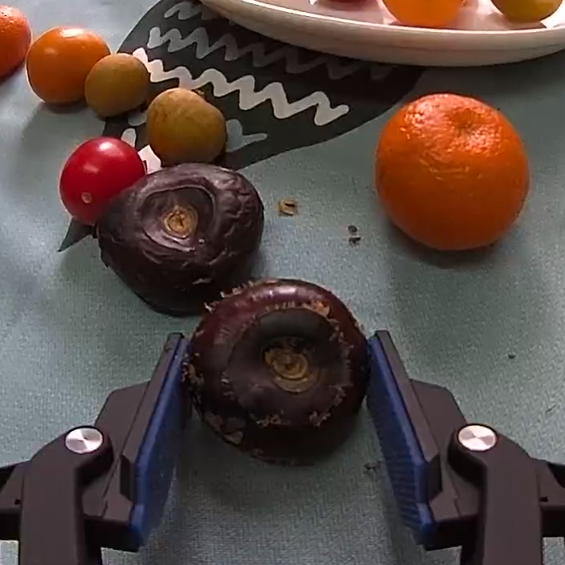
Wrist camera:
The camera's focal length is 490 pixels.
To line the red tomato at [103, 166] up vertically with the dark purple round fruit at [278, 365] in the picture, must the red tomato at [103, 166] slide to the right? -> yes
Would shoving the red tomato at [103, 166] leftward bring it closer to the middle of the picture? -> no
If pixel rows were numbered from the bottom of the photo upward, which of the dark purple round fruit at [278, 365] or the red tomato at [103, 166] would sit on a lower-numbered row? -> the dark purple round fruit
